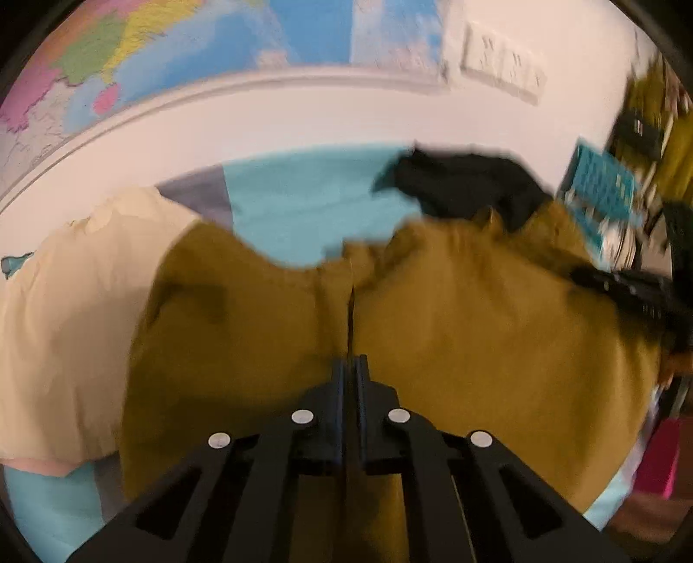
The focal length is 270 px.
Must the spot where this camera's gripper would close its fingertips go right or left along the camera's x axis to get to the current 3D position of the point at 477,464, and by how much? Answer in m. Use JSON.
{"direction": "right", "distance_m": 0.034}

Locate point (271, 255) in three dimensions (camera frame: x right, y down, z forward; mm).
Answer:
(-68, -35, 231)

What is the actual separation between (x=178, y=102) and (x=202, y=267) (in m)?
0.21

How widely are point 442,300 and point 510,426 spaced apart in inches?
3.23

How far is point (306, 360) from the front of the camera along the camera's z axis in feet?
0.38

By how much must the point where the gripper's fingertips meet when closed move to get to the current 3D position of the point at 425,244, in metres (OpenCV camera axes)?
(0.052, -0.067, 0.036)

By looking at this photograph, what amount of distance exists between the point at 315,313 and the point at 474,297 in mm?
100

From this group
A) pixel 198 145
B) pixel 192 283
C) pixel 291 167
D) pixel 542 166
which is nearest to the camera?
pixel 192 283

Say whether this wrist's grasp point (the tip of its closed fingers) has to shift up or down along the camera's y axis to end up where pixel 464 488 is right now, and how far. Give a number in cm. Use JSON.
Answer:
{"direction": "down", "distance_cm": 2.0}

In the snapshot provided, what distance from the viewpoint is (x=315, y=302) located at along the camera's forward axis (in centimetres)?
13.4

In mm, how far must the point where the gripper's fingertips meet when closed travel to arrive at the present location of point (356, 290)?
40

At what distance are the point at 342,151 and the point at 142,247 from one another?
0.816 feet

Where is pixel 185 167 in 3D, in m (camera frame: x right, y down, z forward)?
(-0.183, -0.143, 0.234)

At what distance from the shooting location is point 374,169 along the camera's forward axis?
321 millimetres

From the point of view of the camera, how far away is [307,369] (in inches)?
4.41

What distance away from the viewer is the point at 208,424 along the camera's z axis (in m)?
0.09

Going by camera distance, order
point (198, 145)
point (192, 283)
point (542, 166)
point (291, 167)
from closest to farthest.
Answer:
point (192, 283) < point (198, 145) < point (291, 167) < point (542, 166)

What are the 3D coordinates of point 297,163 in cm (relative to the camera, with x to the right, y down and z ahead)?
(-5.8, -15.4, 28.2)

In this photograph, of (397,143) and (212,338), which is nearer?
(212,338)

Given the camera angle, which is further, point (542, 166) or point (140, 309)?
point (542, 166)

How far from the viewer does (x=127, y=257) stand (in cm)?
13.7

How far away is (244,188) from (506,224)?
1.018ft

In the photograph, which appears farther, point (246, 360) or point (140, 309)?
point (140, 309)

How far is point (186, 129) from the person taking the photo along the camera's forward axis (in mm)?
201

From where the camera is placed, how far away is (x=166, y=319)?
0.11 meters

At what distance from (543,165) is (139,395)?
791 mm

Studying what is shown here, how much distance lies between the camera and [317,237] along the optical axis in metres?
0.25
